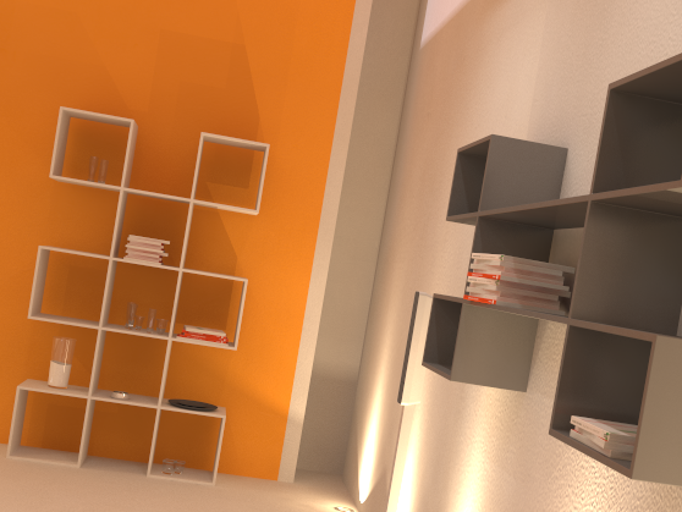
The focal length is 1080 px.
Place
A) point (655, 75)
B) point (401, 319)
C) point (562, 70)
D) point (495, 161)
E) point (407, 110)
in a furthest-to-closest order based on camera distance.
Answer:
point (407, 110), point (401, 319), point (562, 70), point (495, 161), point (655, 75)

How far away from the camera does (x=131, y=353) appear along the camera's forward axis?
6.58m

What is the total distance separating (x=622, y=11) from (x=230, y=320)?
3.94 meters

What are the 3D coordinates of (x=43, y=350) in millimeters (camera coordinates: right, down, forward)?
(-1782, 566, 6518)

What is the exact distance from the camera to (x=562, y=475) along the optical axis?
2.98 meters

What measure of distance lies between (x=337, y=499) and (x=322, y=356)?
1121mm

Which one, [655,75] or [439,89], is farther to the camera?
[439,89]

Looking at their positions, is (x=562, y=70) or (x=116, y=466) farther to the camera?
(x=116, y=466)

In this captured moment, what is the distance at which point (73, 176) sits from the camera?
21.5 ft

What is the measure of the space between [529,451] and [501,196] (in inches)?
31.7

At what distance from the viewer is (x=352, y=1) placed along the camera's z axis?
6.73 meters

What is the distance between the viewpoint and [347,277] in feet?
23.7

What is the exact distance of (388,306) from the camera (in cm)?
637

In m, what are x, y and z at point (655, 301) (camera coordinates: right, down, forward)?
(0.70, 0.10, 2.41)

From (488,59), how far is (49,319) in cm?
291

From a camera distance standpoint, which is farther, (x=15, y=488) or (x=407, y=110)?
(x=407, y=110)

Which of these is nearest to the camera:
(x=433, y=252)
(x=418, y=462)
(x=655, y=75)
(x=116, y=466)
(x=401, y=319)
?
(x=655, y=75)

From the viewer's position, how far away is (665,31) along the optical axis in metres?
2.81

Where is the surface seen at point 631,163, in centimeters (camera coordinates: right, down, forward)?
(64, -21, 240)

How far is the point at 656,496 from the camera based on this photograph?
7.76ft

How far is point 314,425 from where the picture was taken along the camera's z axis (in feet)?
23.7

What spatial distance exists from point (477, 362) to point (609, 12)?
1.14 metres

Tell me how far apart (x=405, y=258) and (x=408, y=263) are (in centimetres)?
14
